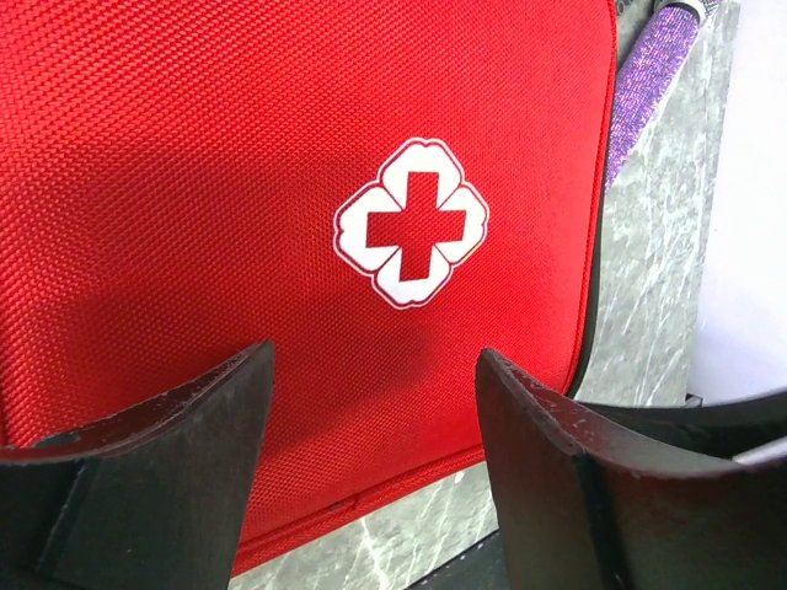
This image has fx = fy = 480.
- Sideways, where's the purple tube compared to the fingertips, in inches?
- Right by 8.4 in
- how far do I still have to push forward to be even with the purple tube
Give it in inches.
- About 12.3 in
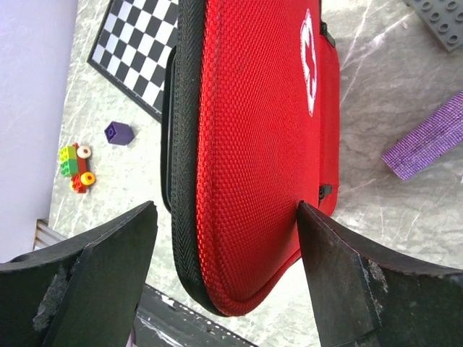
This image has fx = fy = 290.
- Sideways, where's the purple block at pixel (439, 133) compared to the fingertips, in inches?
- Right by 8.0 in
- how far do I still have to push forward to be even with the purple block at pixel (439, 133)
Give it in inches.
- About 5.0 in
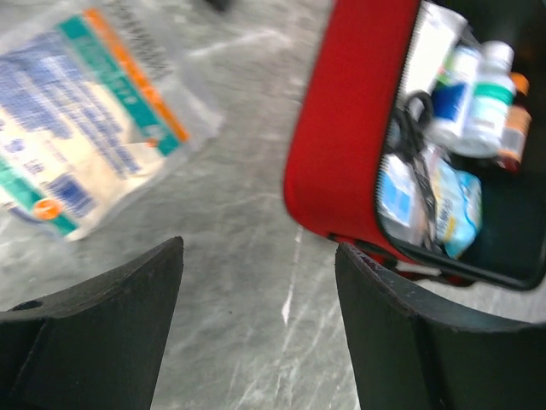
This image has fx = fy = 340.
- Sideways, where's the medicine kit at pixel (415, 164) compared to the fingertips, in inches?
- Right by 4.8 in
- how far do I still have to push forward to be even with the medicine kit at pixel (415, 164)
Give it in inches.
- About 4.7 in
